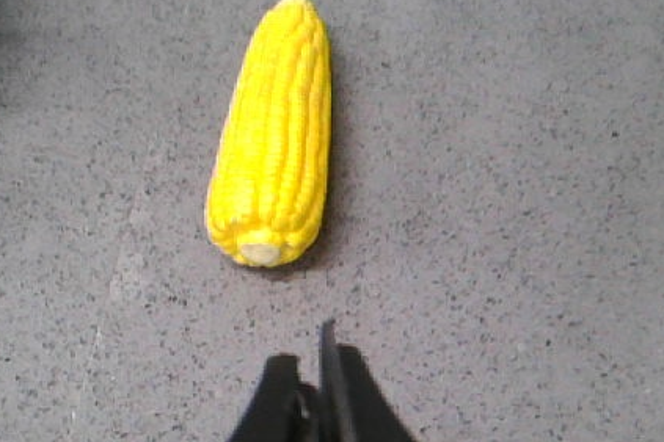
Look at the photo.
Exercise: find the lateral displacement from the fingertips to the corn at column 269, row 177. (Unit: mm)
Left: 18 mm.
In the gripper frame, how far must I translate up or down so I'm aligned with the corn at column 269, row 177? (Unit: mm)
Down: 34 mm.
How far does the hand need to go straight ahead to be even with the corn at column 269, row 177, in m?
0.207 m.
